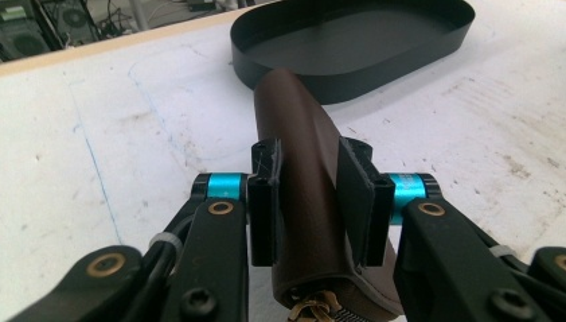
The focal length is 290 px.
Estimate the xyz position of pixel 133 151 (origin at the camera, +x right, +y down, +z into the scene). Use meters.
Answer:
(-0.109, -0.007, 0.213)

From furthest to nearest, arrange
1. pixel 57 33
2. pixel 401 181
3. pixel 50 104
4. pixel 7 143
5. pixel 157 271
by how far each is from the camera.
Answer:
pixel 57 33
pixel 50 104
pixel 7 143
pixel 401 181
pixel 157 271

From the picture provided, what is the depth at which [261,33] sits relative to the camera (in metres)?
0.331

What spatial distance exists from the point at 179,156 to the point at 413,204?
0.571ft

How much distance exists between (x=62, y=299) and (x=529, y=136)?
11.89 inches

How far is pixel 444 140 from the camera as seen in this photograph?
0.747 feet

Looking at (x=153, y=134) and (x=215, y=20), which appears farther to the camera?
(x=215, y=20)

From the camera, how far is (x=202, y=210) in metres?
0.072

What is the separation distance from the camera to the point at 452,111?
0.253 m

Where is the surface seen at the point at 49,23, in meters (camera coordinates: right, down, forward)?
(-0.973, -0.571, 1.206)

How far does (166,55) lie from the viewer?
0.306 m

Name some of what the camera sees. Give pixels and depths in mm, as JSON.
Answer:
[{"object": "brown pouch", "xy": [300, 181], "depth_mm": 102}]

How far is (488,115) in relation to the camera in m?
0.250

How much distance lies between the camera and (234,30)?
28.5cm

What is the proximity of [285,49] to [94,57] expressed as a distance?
200 millimetres

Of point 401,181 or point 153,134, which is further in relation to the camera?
point 153,134

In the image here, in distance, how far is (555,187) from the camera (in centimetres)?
19.8
